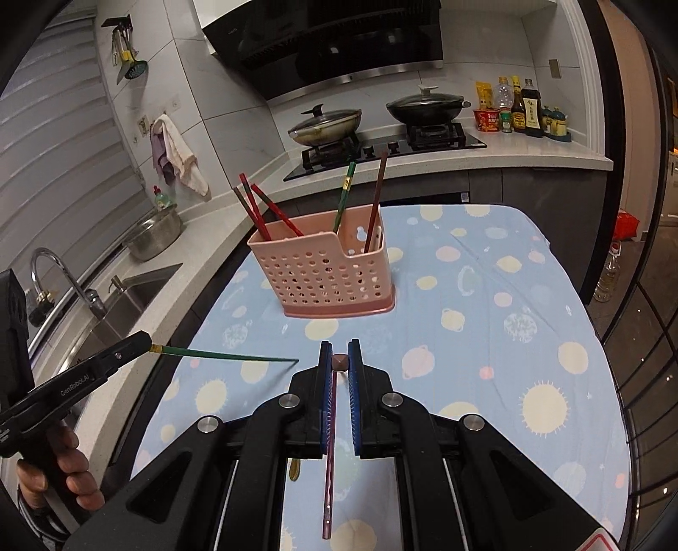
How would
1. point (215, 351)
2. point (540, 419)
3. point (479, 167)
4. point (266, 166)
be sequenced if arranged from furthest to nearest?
point (266, 166) > point (479, 167) > point (215, 351) > point (540, 419)

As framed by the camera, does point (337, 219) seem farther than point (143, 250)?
No

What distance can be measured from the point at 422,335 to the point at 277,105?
1.364m

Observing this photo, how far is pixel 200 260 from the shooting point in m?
0.591

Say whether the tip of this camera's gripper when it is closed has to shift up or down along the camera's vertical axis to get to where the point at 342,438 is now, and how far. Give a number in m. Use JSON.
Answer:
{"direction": "down", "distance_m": 0.134}

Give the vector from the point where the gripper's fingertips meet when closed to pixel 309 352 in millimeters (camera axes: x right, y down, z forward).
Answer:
(-46, 60, 234)

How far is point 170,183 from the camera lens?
0.851 metres

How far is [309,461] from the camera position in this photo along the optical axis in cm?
24.2

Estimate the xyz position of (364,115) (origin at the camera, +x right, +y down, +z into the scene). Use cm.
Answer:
(11.7, -84.8, 111.8)

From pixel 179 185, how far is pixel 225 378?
2.964ft

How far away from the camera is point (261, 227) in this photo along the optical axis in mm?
384

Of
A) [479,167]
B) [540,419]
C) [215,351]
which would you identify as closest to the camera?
[540,419]

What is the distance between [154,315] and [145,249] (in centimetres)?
47.0

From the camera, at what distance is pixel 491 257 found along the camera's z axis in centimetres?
40.8

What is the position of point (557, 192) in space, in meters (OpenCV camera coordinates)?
(0.763, -0.324, 0.644)

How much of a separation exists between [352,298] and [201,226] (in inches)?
28.61

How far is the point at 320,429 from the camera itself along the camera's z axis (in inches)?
2.80

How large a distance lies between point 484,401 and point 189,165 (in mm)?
1080

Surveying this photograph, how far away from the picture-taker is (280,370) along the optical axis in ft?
1.150

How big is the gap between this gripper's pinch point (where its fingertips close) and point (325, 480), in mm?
193

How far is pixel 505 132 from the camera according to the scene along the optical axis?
2.820ft

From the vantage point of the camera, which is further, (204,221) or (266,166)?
(266,166)

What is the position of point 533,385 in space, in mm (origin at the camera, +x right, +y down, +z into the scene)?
(223, 116, 227)

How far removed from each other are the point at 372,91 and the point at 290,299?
1.168 m

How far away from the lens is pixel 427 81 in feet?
3.060

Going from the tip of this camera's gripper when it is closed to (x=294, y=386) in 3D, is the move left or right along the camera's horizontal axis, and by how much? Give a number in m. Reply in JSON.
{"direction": "left", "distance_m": 0.018}

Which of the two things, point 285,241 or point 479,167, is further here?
point 479,167
